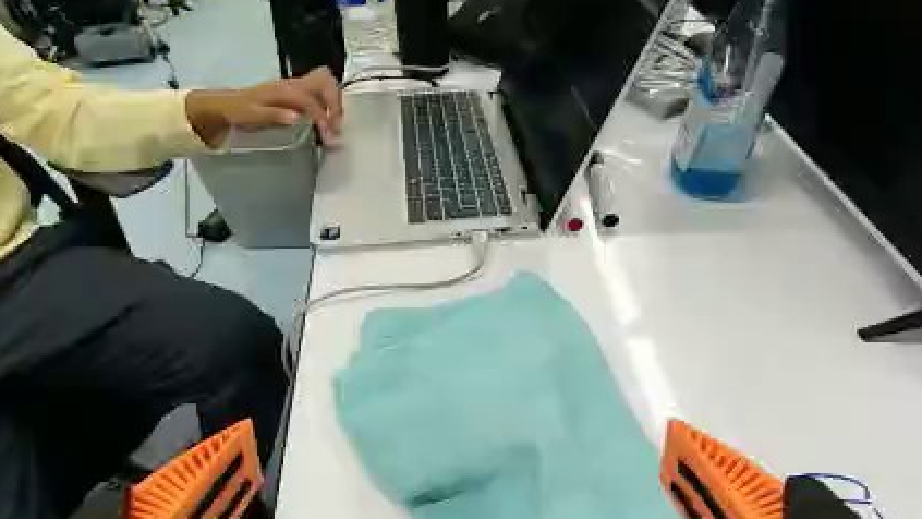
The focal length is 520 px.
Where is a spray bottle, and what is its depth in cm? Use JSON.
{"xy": [744, 64], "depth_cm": 46.5}
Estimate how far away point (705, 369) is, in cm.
39.6
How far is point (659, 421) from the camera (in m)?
0.368
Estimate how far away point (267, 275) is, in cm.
160.0
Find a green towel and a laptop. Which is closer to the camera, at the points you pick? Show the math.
Green towel: at (482, 408), depth ≈ 34.6 cm
Laptop: at (428, 162), depth ≈ 57.9 cm
Compare the depths: 34.6 < 57.9
Closer to the camera: green towel
